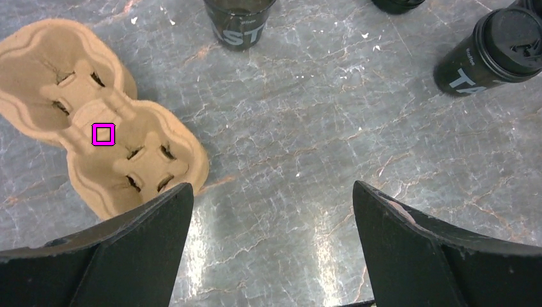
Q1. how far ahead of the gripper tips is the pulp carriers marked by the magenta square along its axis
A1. 9.1 cm.

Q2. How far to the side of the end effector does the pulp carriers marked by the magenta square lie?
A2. Left 15.3 cm.

